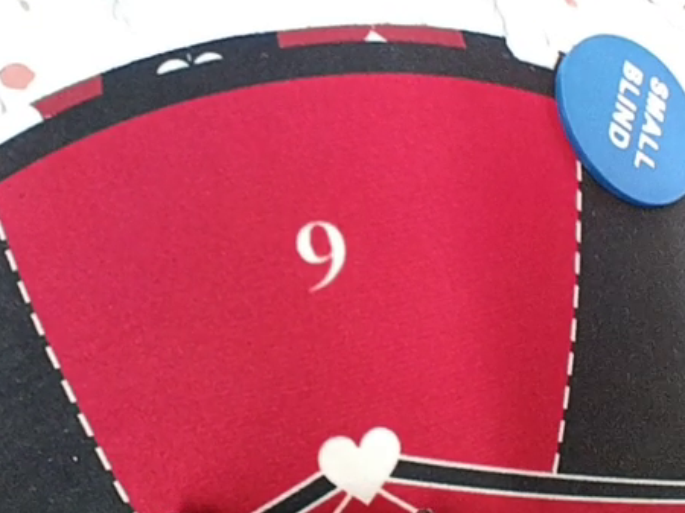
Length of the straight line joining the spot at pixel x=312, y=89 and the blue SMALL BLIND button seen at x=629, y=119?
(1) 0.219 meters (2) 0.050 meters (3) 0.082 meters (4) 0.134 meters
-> 3
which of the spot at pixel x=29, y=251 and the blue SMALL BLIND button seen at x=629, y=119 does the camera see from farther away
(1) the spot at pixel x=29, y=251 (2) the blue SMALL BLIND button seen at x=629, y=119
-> 2
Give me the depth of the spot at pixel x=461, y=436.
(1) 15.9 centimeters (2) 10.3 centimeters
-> 2
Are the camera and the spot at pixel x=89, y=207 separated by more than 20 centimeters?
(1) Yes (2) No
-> 2
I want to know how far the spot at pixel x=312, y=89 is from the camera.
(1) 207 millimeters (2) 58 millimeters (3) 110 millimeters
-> 3
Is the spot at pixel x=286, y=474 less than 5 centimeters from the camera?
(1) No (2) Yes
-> 1
